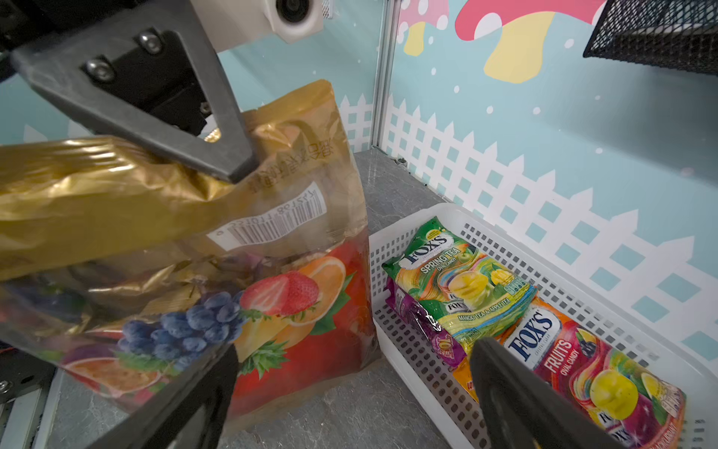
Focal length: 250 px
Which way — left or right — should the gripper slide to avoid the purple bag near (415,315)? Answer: left
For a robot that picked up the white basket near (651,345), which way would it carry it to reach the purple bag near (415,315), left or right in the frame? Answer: left
